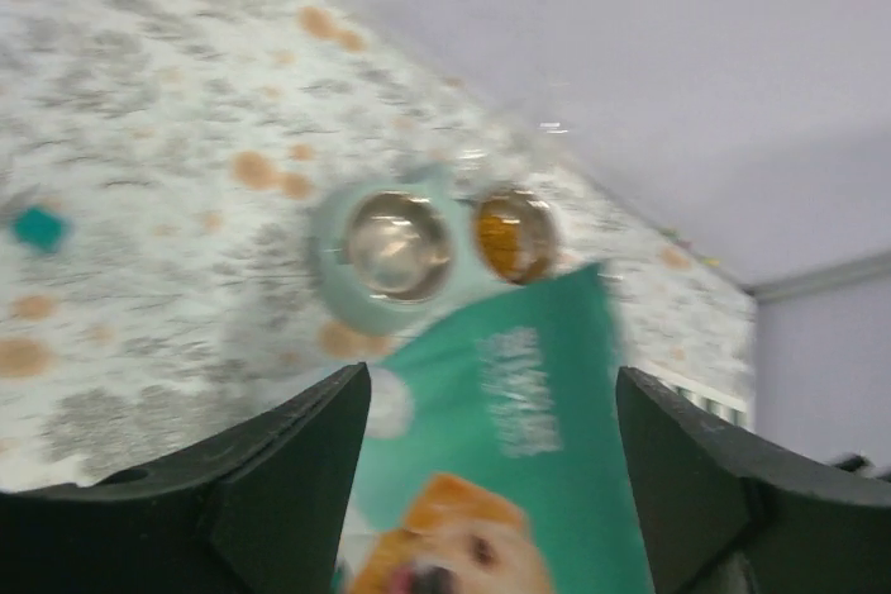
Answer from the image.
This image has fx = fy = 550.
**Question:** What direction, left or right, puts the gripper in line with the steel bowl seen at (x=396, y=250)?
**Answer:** Left.

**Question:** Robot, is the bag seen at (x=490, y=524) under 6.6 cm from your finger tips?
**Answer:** No.

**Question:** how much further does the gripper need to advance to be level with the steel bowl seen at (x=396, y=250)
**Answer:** ~33.3 cm.

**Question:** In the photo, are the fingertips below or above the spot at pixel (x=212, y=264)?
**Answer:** Below.

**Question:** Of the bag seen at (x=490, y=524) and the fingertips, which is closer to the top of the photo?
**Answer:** The fingertips.

